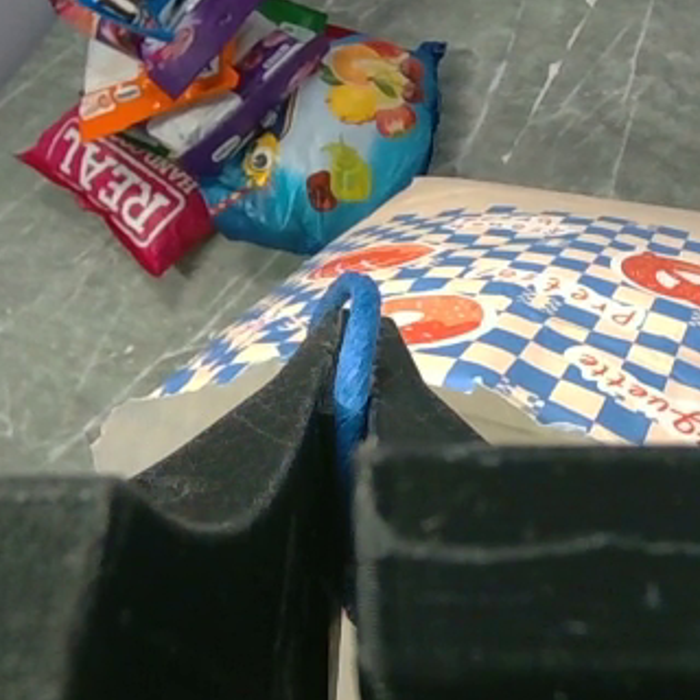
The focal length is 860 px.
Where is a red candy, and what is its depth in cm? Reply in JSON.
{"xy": [149, 202], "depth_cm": 63.7}
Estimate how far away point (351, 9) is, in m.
0.743
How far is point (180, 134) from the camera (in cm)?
60.1
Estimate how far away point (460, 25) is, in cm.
69.7
